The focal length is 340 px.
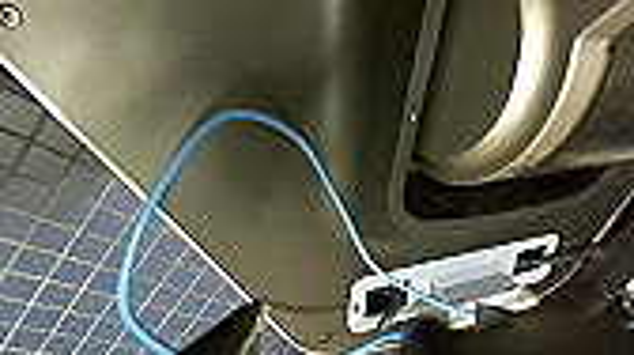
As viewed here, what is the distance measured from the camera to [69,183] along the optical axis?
1.493 feet

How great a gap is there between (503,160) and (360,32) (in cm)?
9.6

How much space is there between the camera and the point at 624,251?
2.494 feet

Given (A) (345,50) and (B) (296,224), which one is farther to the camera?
(B) (296,224)

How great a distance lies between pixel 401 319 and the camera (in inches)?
10.93

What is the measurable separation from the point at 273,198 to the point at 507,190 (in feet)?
0.616

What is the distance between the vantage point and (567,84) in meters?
0.125

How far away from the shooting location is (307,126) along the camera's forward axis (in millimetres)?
194

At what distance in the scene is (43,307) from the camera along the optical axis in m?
0.527

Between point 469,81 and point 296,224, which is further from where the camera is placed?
point 296,224

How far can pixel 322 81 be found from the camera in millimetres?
185

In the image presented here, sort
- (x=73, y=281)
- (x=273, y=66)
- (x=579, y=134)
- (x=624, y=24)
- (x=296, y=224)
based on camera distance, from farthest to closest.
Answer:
1. (x=73, y=281)
2. (x=296, y=224)
3. (x=273, y=66)
4. (x=579, y=134)
5. (x=624, y=24)

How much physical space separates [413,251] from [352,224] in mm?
65

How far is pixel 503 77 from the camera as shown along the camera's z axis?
14.0 cm

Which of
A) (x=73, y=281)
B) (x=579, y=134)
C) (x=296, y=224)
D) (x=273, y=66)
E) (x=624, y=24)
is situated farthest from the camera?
(x=73, y=281)

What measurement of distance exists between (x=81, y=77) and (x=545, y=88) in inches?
7.66

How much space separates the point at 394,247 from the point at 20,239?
1.686 feet

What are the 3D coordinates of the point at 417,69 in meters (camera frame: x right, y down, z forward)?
(0.052, -0.058, 0.168)

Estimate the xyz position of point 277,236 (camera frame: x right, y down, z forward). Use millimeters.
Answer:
(-22, 31, 217)

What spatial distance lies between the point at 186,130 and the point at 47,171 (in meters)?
0.386

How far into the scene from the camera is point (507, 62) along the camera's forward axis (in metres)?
0.137

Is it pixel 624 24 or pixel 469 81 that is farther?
pixel 469 81

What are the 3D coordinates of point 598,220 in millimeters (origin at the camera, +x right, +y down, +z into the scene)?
(285, 34, 334)
